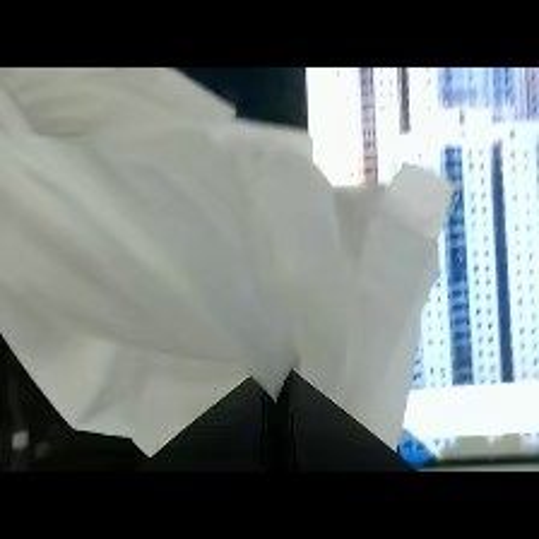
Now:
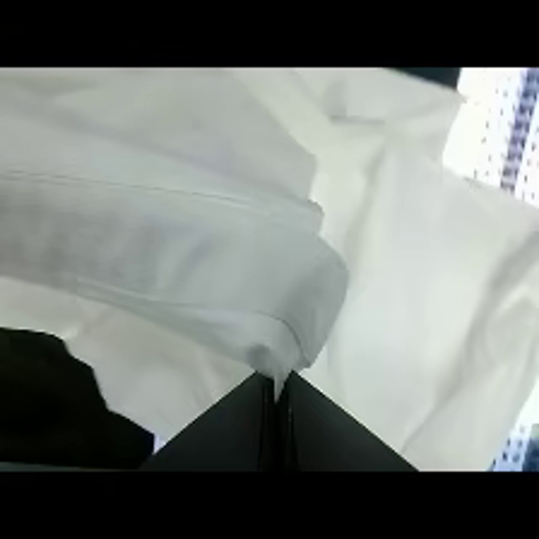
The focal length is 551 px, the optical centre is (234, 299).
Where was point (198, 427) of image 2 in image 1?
on the gripper
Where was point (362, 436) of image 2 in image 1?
on the gripper
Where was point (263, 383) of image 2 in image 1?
on the gripper
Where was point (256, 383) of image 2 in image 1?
on the gripper
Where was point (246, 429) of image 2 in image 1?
on the gripper
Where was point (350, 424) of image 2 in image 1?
on the gripper
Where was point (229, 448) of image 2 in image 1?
on the gripper
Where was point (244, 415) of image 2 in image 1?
on the gripper
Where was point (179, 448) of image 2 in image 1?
on the gripper
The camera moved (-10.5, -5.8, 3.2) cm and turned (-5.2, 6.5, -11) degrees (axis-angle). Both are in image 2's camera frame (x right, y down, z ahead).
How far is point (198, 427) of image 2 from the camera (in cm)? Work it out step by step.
In image 1: it moves with the camera, so can't triangulate
Depth by eye: about 11.9 cm
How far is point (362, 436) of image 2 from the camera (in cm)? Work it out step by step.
In image 1: it moves with the camera, so can't triangulate
Depth by eye: about 11.5 cm
